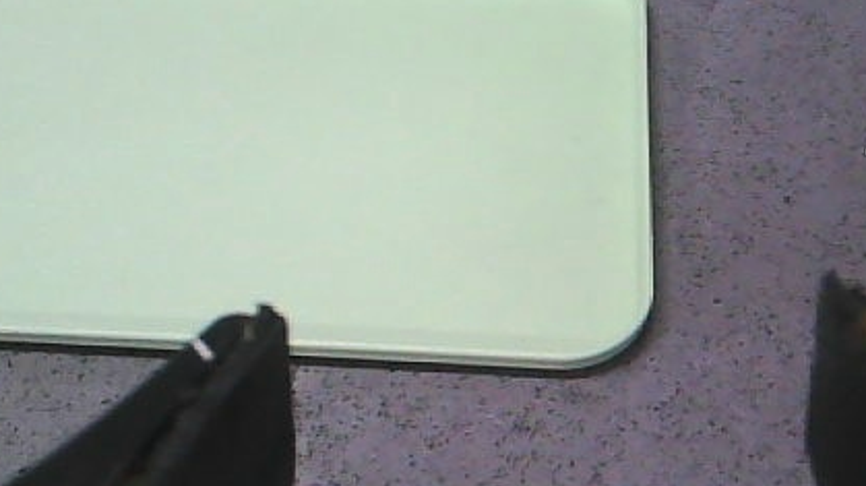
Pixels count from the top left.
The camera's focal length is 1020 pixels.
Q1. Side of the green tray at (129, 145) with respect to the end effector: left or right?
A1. left

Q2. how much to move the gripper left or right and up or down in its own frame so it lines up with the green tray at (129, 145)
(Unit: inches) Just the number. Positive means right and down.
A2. (-7.2, 4.3)

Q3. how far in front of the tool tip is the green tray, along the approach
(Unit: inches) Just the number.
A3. 12.8

